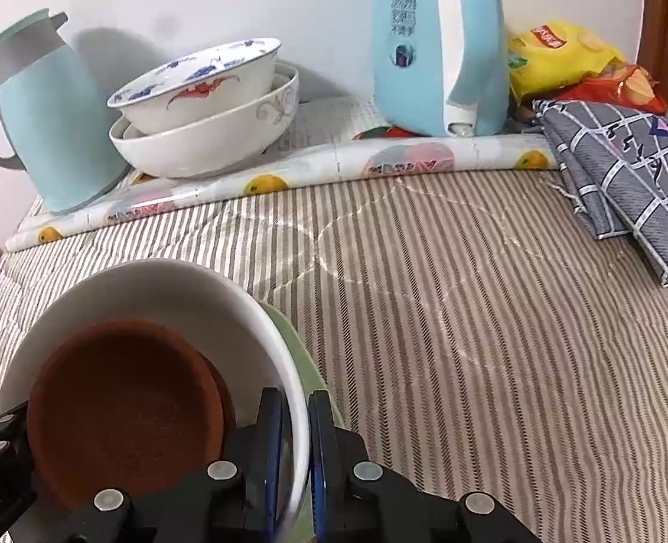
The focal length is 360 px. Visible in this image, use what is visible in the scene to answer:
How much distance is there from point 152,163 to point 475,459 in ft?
1.066

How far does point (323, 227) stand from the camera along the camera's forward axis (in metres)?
0.279

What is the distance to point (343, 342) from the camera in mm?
216

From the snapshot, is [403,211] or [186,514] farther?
[403,211]

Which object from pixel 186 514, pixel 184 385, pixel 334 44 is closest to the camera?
pixel 186 514

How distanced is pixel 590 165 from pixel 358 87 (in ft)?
0.989

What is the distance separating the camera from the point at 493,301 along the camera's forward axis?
0.740 ft

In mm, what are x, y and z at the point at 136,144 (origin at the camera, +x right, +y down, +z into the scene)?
(-161, -110, 258)

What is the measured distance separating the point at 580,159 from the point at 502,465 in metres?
0.249

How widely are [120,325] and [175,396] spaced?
1.21 inches

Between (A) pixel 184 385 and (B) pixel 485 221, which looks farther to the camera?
(B) pixel 485 221

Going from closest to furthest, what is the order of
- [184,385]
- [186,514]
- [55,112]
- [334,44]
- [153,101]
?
[186,514]
[184,385]
[153,101]
[55,112]
[334,44]

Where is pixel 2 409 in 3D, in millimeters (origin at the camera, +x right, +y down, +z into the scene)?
(-125, 50, 87)

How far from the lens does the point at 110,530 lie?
4.6 centimetres

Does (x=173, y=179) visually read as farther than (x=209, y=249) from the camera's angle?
Yes

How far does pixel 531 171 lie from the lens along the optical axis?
0.309m

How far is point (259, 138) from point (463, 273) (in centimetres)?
19.7

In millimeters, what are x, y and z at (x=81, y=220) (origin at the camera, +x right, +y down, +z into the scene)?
(-253, -59, 301)

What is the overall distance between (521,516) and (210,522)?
0.550 feet

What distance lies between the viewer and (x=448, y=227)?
0.884 feet

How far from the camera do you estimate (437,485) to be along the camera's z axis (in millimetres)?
158

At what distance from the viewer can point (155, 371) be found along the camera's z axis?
0.110 meters

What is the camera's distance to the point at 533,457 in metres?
0.159
